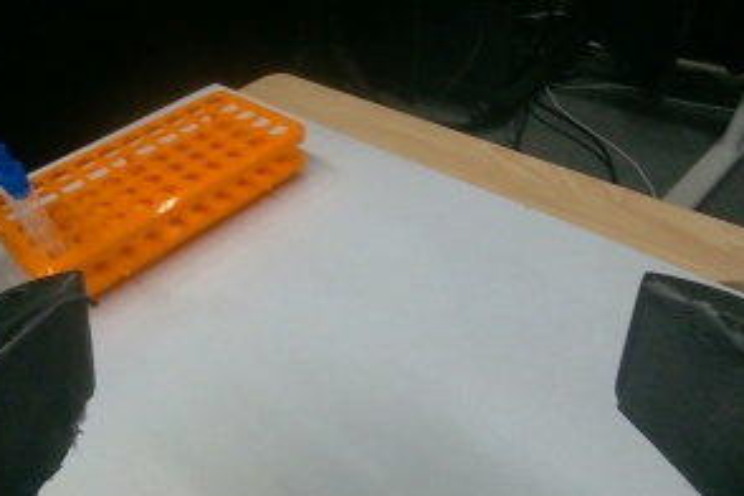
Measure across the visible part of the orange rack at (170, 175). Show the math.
Actual span: about 23.9 cm
Edge pixels: (18, 260), (286, 116)
Span in the image = sqrt((286 - 18)^2 + (260 - 116)^2) = 304 px
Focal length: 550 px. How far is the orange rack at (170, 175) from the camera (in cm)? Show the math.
Depth = focal length * actual span / span in the image = 550 * 23.9 / 304 = 43.2 cm
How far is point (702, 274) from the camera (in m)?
0.381
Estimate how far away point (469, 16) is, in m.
1.437
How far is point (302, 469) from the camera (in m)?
0.288
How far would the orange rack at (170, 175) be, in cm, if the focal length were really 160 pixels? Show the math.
Depth = focal length * actual span / span in the image = 160 * 23.9 / 304 = 12.6 cm
